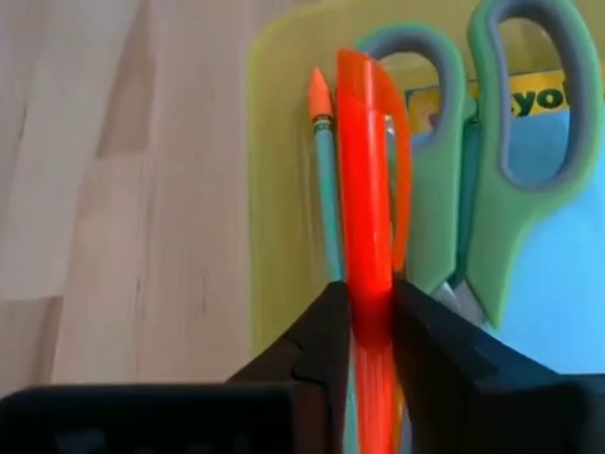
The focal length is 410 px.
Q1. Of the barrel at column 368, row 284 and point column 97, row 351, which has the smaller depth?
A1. the barrel at column 368, row 284

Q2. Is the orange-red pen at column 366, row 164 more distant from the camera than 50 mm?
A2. yep

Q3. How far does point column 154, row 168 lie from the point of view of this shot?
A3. 209 mm

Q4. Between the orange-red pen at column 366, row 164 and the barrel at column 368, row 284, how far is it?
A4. 28 mm

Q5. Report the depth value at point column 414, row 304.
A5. 88 mm

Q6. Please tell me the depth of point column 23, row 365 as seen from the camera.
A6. 196 mm

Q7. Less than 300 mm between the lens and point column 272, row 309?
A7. yep

